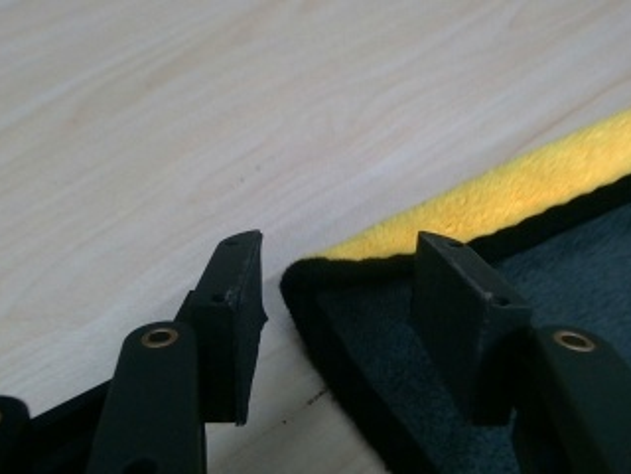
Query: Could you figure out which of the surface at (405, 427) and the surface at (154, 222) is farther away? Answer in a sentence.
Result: It would be the surface at (154, 222).
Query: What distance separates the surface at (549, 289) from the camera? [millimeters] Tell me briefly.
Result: 127 millimeters.
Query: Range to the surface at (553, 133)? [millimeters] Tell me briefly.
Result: 170 millimeters.
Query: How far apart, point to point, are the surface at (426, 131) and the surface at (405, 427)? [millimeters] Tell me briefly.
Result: Somewhere around 109 millimeters.
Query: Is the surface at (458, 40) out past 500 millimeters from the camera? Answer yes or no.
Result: No
